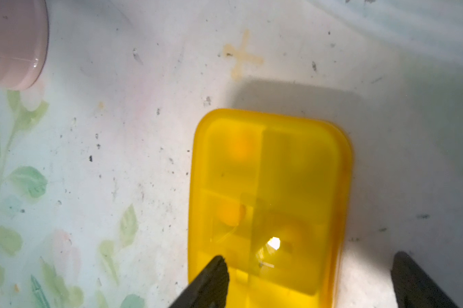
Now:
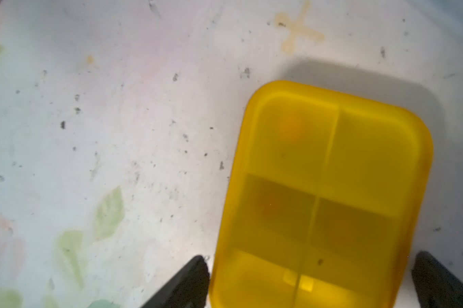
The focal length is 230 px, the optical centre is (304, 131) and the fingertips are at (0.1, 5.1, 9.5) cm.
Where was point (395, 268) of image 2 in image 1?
[330, 268]
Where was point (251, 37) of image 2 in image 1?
[207, 69]
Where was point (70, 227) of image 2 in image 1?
[105, 238]
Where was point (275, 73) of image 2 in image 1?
[229, 97]
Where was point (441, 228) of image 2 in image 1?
[387, 228]
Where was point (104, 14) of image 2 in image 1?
[105, 67]
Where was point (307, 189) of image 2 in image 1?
[248, 202]
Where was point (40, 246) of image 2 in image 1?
[88, 252]
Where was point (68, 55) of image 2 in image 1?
[87, 104]
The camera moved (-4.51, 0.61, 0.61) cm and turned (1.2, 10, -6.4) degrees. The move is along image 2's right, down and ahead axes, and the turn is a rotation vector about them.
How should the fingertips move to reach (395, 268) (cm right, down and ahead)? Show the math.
Same point in image 1: (330, 268)
Lens distortion: small
Without the rotation = (330, 268) rotated by (-1.2, -10, 6.4) degrees = (274, 275)
Disparity in x = 274 - 395 = -121 px
Pixels from centre = 274 - 304 = -30 px
Depth = (focal length × move right - pixels from centre × move ahead) / disparity = (230 × (-4.51) - (-30) × 0.61) / (-121) = (-1037.3 - (-18.3)) / (-121) = -1019 / (-121) = 8.4 cm
Right of the camera ≈ 3.3 cm
Down from the camera ≈ 4.7 cm
From the fingertips = (right, down, depth) - fingertips = (3.3, 4.7, 8.4) - (0.1, 5.1, 9.5) = (3.2, -0.4, -1.1) cm
If I closed now, would that point be between the fingertips? maybe
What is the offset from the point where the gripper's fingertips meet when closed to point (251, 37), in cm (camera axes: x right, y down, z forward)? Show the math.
Same point in image 1: (207, 69)
Lens distortion: small
Without the rotation = (207, 69) rotated by (-1.2, -10, 6.4) degrees = (165, 55)
Disparity in x = 165 - 251 = -86 px
Pixels from centre = 165 - 304 = -139 px
Depth = (focal length × move right - pixels from centre × move ahead) / disparity = (230 × (-4.51) - (-139) × 0.61) / (-86) = (-1037.3 - (-84.79)) / (-86) = -952.51 / (-86) = 11.1 cm
Right of the camera ≈ -2.6 cm
Down from the camera ≈ -4.2 cm
From the fingertips = (right, down, depth) - fingertips = (-2.6, -4.2, 11.1) - (0.1, 5.1, 9.5) = (-2.7, -9.3, 1.6) cm
If I closed now, would that point be between the fingertips? no
